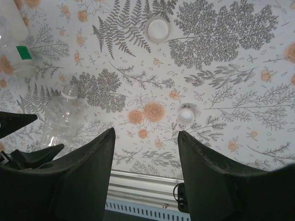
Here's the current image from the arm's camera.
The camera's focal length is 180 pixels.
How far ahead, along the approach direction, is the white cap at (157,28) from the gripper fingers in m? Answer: 0.215 meters.
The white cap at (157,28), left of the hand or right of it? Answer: Right.
